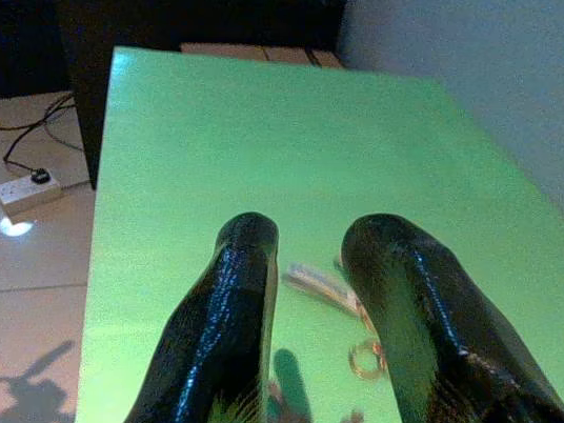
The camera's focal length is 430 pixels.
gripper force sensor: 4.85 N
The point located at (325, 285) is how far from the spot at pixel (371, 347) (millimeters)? 51 millimeters.
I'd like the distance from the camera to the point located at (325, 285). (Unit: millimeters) 298 millimeters.
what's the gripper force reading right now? 4.85 N
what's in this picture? a close view of two shiny black gripper fingers above a green surface, with a small pale item with a ring-shaped end between them and a power strip on the tiled floor to the left.
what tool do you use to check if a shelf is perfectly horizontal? a spirit level
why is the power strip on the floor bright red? it isn't red, it's white
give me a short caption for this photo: Two dark gripper fingers reach over a small item on a green tabletop.
